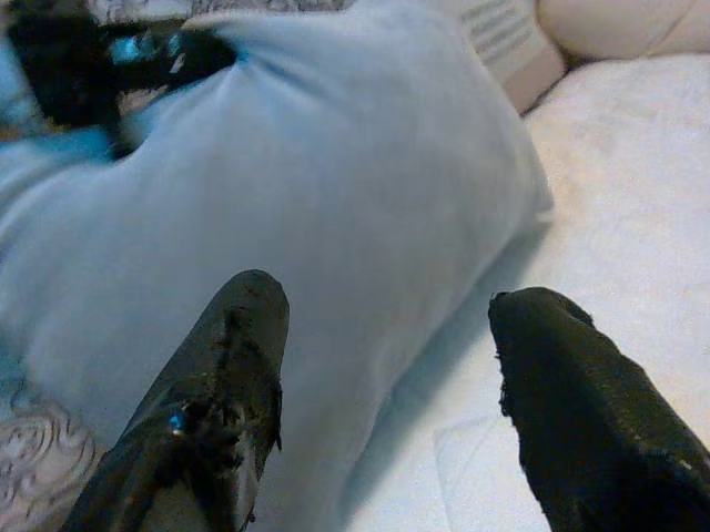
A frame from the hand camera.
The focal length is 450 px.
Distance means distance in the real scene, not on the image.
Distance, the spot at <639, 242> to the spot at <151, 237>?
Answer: ~42.7 centimetres
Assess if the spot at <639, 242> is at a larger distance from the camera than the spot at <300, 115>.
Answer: yes
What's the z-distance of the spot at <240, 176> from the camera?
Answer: ~23.3 centimetres
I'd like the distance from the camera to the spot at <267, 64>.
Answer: ~25.4 centimetres
